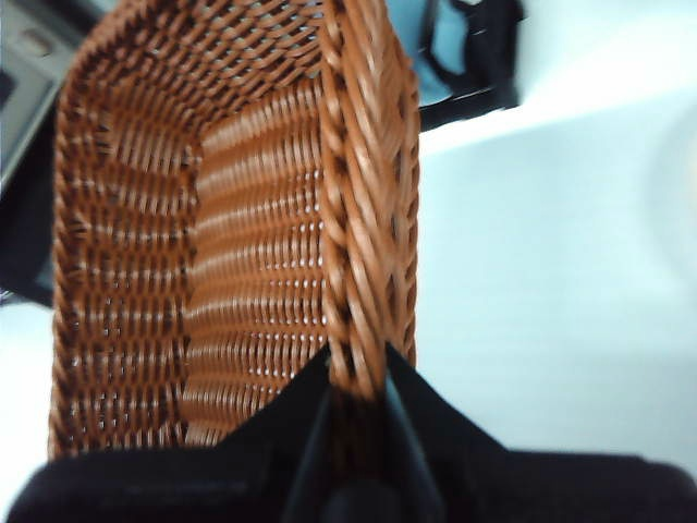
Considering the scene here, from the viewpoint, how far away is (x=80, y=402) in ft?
0.71

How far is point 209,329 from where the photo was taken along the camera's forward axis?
0.24 m

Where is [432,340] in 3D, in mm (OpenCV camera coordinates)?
(55, 59, 360)

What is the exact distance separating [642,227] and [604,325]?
70 millimetres

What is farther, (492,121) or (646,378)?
(492,121)

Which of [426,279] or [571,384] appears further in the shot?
[426,279]

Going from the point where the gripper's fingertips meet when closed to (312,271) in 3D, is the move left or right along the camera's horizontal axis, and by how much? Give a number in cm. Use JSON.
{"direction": "left", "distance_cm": 1.9}

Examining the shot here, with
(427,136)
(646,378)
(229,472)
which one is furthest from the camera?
(427,136)

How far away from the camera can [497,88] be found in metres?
0.41

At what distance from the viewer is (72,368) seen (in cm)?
21.9

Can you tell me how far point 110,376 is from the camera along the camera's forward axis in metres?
0.23

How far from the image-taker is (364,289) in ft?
0.35

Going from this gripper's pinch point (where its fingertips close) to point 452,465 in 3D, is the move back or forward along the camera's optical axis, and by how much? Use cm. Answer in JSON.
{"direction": "back", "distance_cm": 5.6}

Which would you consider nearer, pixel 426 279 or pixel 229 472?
pixel 229 472

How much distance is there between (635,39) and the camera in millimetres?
384

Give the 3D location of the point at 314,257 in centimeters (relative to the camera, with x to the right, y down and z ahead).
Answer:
(-1.7, -0.1, 19.6)

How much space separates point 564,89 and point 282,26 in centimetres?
28.5

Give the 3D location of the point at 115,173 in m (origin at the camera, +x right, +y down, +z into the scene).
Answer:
(-0.120, -0.043, 0.245)

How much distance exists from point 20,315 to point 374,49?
0.90m

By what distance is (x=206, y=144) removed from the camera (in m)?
0.26

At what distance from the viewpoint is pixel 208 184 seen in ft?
0.84

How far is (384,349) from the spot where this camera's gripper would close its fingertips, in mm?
16

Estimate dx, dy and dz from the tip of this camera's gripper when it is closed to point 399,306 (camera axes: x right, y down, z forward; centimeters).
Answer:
(1.0, -1.7, 0.6)

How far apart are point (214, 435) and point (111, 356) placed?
0.203 ft

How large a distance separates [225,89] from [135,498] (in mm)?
215

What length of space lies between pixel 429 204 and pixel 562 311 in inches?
5.96

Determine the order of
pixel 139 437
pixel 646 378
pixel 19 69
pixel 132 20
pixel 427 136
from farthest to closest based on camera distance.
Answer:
pixel 19 69 → pixel 427 136 → pixel 646 378 → pixel 139 437 → pixel 132 20
